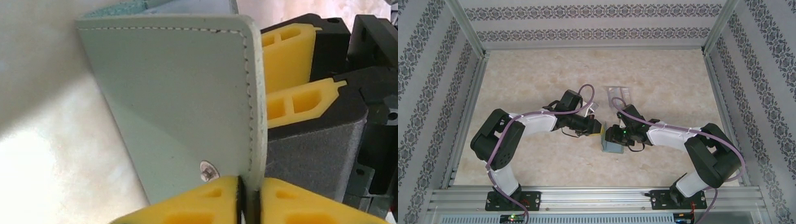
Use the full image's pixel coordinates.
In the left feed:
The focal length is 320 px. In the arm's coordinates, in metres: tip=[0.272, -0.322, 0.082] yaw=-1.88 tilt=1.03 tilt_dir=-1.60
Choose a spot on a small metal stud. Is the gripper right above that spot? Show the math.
Small metal stud: at (205, 166)
Going straight down, the gripper lands at: (178, 166)
Error right in the picture: about 0.001 m
Error up in the picture: about 0.003 m
Picture right, in the arm's axes = (cos(yaw), sin(yaw)) = (cos(-1.88), sin(-1.88)) = (-0.304, -0.953)
Picture up, in the arm's axes = (-sin(yaw), cos(yaw)) = (0.953, -0.304)
Move = error right * picture right + error up * picture up = 0.001 * (-0.304, -0.953) + 0.003 * (0.953, -0.304) = (0.003, -0.002) m
Goal = tip + move = (0.272, -0.322) + (0.003, -0.002) = (0.275, -0.324) m
Length of the move = sqrt(0.003^2 + (-0.002)^2) = 0.004 m
Lined up (within 0.02 m)? 0.004 < 0.02, so yes
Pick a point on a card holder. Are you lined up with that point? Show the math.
Card holder: at (172, 99)
Going straight down, the gripper lands at: (178, 166)
Error right in the picture: about -0.005 m
Error up in the picture: about 0.026 m
Picture right, in the arm's axes = (cos(yaw), sin(yaw)) = (cos(-1.88), sin(-1.88)) = (-0.304, -0.953)
Picture up, in the arm's axes = (-sin(yaw), cos(yaw)) = (0.953, -0.304)
Move = error right * picture right + error up * picture up = -0.005 * (-0.304, -0.953) + 0.026 * (0.953, -0.304) = (0.026, -0.003) m
Goal = tip + move = (0.272, -0.322) + (0.026, -0.003) = (0.298, -0.325) m
Length of the move = sqrt(0.026^2 + (-0.003)^2) = 0.026 m
Lined up (within 0.02 m)? 0.026 >= 0.02, so no
